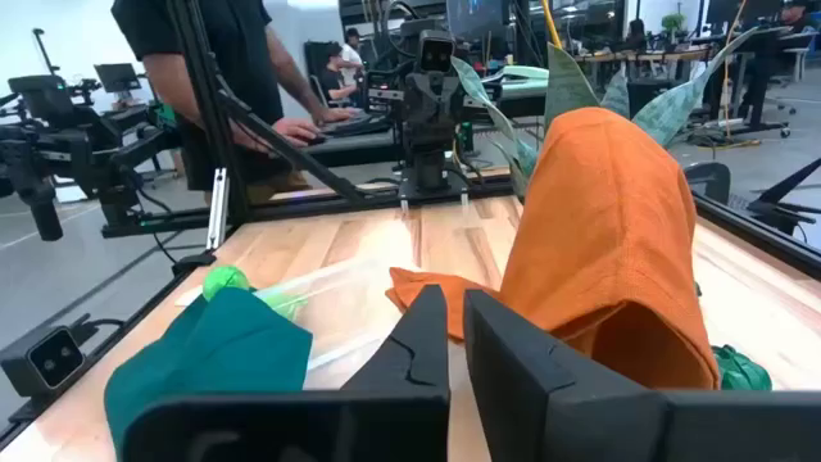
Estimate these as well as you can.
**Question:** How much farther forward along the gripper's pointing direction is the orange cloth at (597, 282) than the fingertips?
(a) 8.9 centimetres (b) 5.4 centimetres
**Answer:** (b)

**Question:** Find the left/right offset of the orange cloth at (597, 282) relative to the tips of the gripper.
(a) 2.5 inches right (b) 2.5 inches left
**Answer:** (a)

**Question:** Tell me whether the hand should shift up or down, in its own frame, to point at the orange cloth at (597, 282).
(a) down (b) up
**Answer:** (a)

